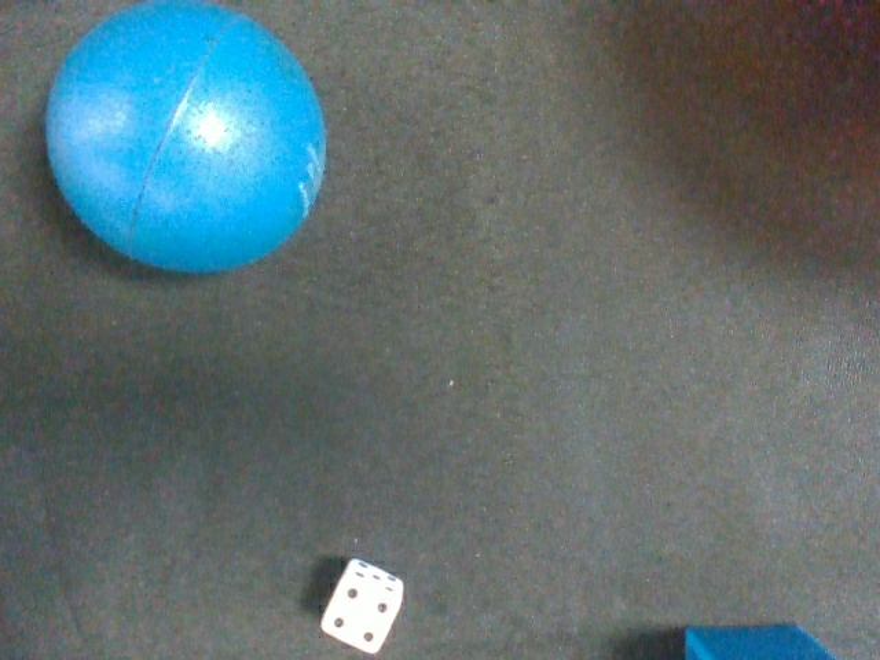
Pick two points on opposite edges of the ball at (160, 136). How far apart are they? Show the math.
Real span ≈ 6.0 cm
Endpoints: (46, 136), (326, 136)
Span in pixels = 326 − 46 = 280 px
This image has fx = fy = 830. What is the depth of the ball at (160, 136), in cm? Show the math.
Distance = focal length × real span ÷ span in pixels = 830 × 6.0 ÷ 280 = 17.8 cm
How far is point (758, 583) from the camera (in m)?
0.231
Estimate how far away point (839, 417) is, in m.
0.231
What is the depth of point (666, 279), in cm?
23.1
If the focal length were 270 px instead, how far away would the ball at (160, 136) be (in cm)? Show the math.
Distance = focal length × real span ÷ span in pixels = 270 × 6.0 ÷ 280 = 5.8 cm
